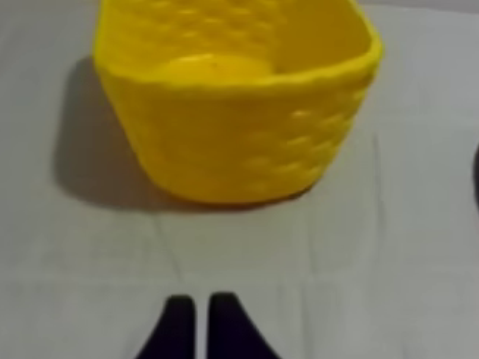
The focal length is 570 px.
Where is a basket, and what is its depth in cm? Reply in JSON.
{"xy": [240, 49], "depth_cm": 53.8}
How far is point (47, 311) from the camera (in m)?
0.34
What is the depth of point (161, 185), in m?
0.41
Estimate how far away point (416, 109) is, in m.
0.50
